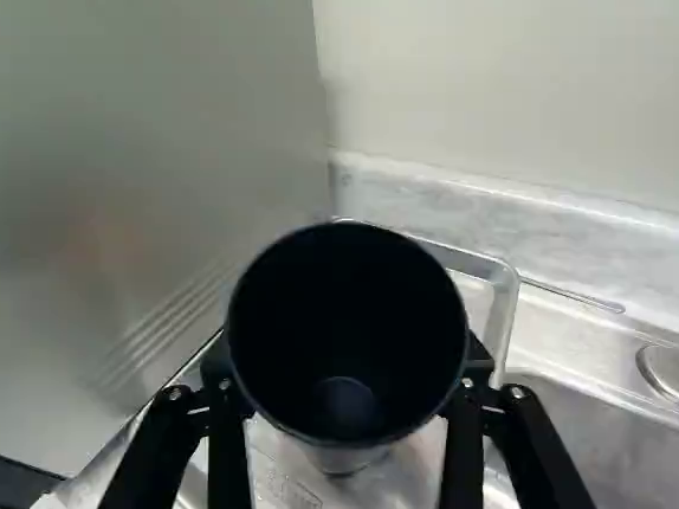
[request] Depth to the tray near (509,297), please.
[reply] About 285 millimetres from the camera.
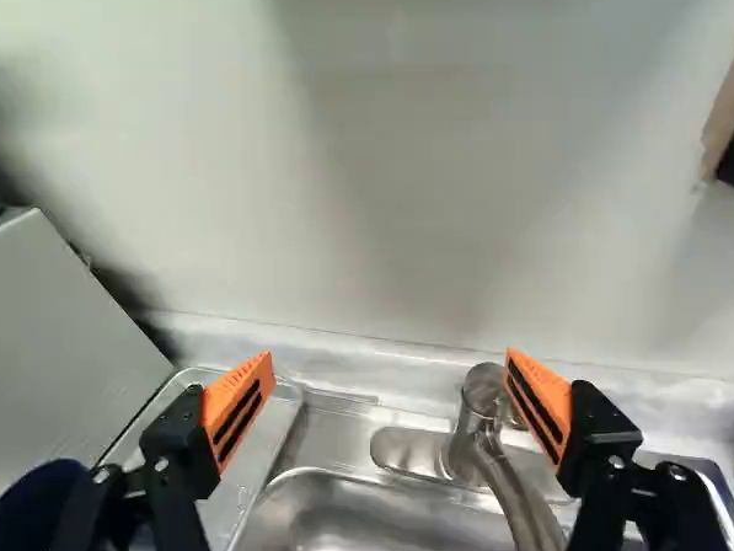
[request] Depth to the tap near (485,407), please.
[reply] About 253 millimetres from the camera.
